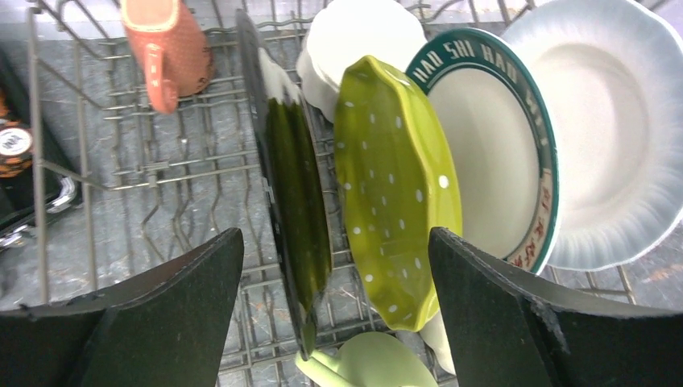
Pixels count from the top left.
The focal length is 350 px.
Operator: Seen from the camera, to align the gripper with the handle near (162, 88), should I move the gripper right or left?
Robot: left
Operator: Swinging the camera left or right: which one points it more at the salmon-pink mug?
Robot: left
Operator: Swiping the salmon-pink mug toward the gripper: left or right, from the camera's view?
Robot: right
Operator: From the camera's view, which side of the gripper is the handle not on, right or left?
Robot: right
